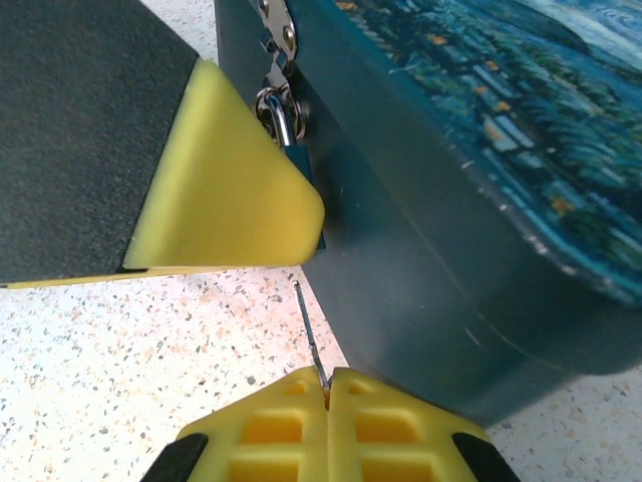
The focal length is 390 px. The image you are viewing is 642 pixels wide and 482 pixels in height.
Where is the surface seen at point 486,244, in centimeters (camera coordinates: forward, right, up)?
(5.1, 2.1, 0.0)

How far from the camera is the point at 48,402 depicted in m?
0.184

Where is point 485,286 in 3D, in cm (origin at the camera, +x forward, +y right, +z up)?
(5.4, 2.2, -0.6)

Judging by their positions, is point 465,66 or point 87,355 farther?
point 87,355

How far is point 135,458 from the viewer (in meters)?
0.160

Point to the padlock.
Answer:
(298, 159)

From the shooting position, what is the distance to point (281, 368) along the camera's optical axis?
163 mm

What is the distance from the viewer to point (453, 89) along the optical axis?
0.184 ft

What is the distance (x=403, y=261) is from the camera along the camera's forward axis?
3.01 inches

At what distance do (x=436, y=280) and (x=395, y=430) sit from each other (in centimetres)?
3.0

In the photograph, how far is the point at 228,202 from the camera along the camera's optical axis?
66 millimetres

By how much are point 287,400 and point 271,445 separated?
14 mm

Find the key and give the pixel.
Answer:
(309, 331)

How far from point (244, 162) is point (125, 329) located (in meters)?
0.160

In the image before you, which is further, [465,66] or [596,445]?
[596,445]

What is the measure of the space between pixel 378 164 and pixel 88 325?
191 millimetres

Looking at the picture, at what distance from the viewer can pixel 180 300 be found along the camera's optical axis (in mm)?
192

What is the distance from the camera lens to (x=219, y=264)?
0.222ft

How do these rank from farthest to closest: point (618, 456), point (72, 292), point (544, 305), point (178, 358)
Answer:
point (72, 292), point (178, 358), point (618, 456), point (544, 305)
